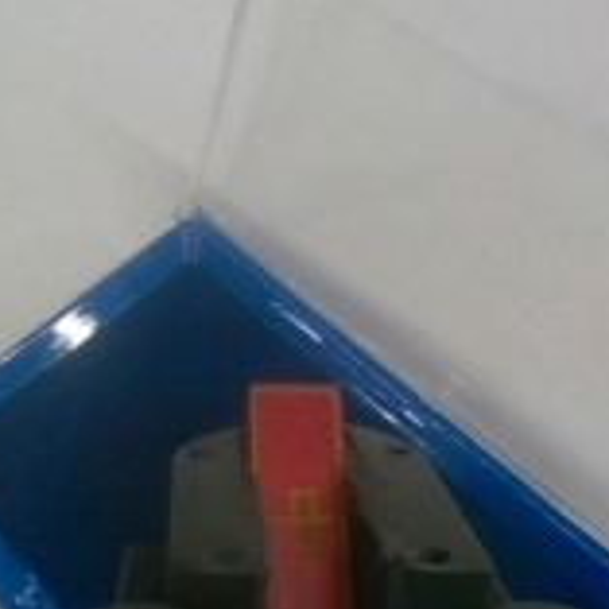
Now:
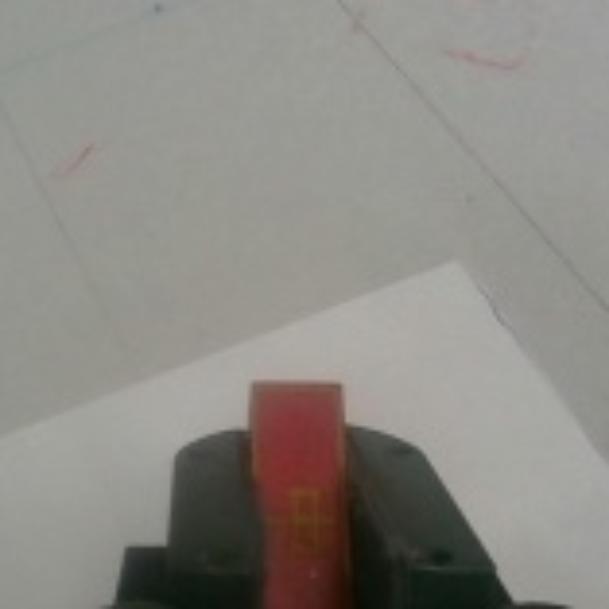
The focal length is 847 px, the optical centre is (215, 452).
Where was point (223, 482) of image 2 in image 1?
on the gripper
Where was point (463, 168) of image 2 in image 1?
out of view
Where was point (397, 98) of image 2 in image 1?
out of view
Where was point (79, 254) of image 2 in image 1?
out of view
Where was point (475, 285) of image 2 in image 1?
out of view
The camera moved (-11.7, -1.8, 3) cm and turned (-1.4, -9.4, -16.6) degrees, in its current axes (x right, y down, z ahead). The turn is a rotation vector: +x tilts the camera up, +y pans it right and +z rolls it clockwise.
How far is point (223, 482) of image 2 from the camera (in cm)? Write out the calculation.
Same point in image 1: it moves with the camera, so can't triangulate
Depth: about 9.5 cm
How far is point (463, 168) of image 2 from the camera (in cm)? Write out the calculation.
Same point in image 1: out of view, so can't triangulate
Depth: about 19.1 cm
